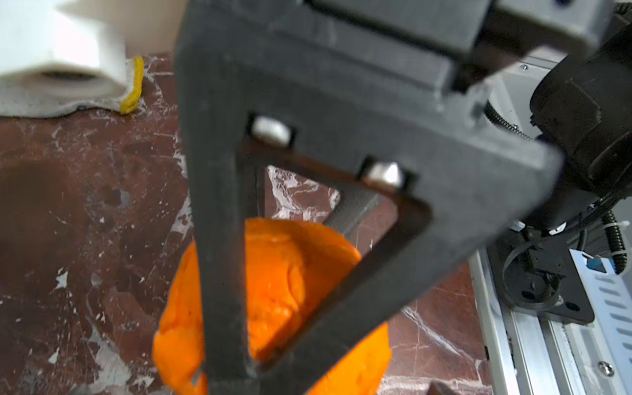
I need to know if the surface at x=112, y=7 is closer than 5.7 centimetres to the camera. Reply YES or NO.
NO.
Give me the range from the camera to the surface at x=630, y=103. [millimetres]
The surface at x=630, y=103 sits about 239 millimetres away.
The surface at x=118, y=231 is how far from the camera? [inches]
9.3 inches or so.
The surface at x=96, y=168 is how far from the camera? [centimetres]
Estimated at 26.3 centimetres.
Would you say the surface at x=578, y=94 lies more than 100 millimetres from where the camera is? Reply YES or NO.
YES.
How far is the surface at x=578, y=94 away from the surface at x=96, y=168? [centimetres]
About 36.8 centimetres.
